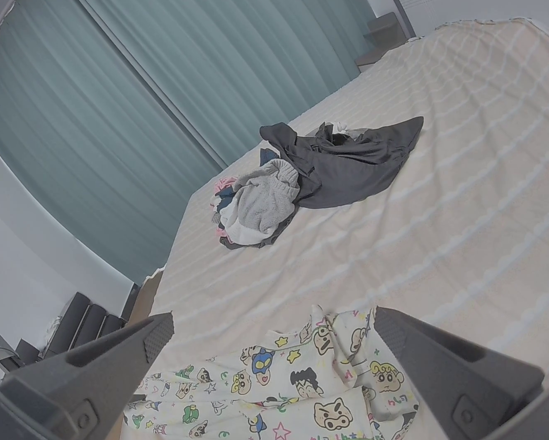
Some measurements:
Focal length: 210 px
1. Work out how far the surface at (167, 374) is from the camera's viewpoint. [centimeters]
40.3 centimeters
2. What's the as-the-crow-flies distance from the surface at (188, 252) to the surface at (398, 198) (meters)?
0.766 meters
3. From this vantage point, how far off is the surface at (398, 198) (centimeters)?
39.8 centimeters
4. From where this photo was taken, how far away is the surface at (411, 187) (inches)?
15.4 inches
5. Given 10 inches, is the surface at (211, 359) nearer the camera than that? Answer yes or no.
no
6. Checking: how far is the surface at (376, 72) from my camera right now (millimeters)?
986 millimeters
